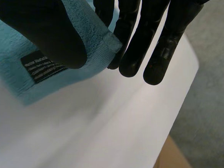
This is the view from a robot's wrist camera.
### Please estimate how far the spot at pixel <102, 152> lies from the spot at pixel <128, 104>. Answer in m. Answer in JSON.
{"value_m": 0.096}

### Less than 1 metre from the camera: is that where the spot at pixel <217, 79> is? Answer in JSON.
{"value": true}

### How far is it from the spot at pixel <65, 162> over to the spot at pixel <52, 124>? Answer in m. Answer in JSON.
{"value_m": 0.051}

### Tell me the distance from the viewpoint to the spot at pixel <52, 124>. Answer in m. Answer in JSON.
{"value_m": 0.190}

